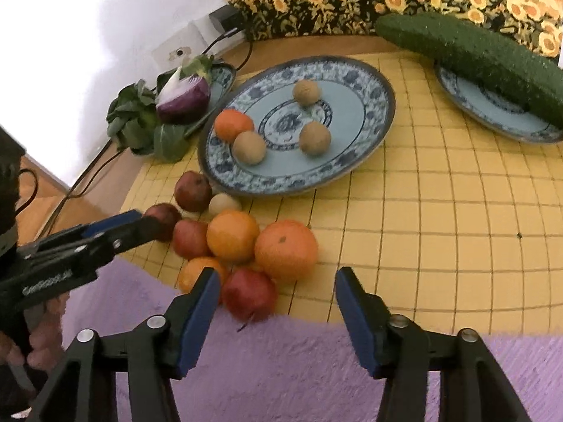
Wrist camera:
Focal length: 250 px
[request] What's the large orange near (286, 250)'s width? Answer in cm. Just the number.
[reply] 4
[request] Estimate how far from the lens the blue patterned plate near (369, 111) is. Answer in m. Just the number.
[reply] 0.18
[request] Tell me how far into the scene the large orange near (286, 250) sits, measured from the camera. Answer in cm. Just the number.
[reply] 13
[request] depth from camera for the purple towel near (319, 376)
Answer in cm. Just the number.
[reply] 11
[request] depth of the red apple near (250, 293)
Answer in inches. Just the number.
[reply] 5
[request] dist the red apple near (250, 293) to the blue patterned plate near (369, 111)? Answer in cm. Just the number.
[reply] 16
